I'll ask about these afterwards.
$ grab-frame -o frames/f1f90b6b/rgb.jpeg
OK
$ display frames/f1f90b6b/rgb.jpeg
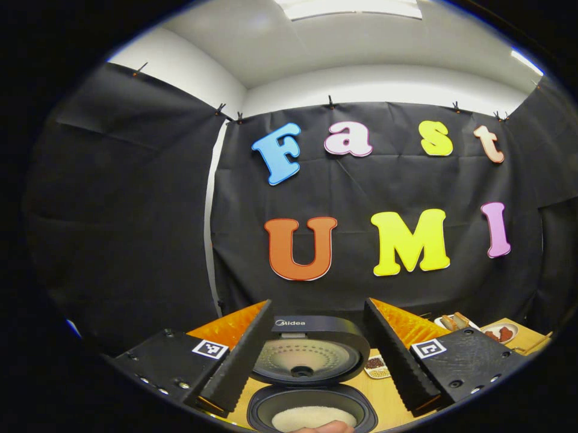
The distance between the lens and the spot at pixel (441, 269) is 53.9 cm.
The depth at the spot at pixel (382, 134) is 71.8 cm.
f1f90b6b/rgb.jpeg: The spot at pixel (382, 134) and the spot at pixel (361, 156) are 17.6 cm apart.
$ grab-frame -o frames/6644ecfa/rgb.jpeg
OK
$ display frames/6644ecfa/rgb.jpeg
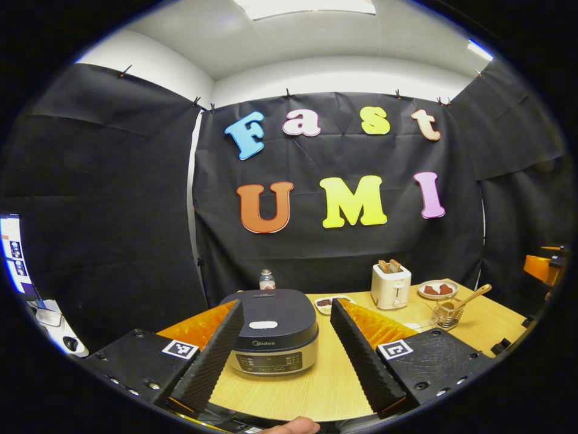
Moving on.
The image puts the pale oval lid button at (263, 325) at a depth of 28.4 cm.
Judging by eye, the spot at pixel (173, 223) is 85.9 cm from the camera.
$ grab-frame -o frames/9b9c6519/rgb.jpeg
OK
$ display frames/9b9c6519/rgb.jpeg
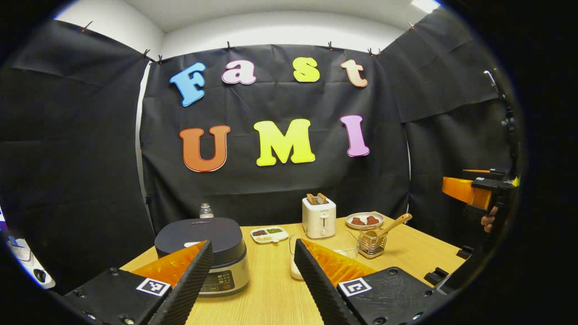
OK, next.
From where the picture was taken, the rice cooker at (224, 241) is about 32.1 cm away.
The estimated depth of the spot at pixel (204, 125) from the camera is 92.0 cm.
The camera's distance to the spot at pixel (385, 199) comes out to 94.1 cm.
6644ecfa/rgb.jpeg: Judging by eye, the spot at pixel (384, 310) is 53.3 cm from the camera.
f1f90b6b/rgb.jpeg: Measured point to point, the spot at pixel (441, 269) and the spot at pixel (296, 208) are 65.4 cm apart.
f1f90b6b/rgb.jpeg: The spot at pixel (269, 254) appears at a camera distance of 77.0 cm.
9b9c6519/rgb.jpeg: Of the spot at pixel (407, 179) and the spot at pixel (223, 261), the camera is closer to the spot at pixel (223, 261).
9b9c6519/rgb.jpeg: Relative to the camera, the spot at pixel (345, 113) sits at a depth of 101.2 cm.
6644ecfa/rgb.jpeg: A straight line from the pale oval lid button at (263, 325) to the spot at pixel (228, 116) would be 125.4 cm long.
